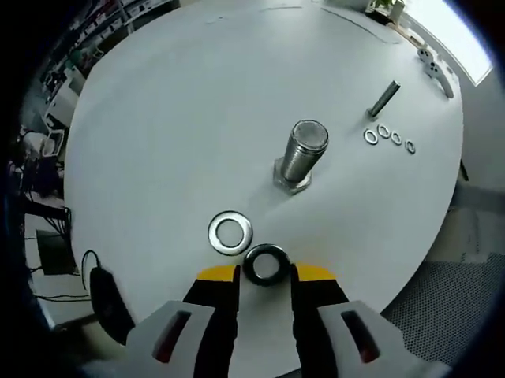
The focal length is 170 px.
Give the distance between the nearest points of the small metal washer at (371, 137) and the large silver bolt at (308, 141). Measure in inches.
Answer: 3.2
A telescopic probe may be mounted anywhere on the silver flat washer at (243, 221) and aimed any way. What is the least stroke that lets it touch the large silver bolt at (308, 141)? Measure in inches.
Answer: 1.4
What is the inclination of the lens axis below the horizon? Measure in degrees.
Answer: 77
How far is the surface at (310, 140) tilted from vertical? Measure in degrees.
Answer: 87
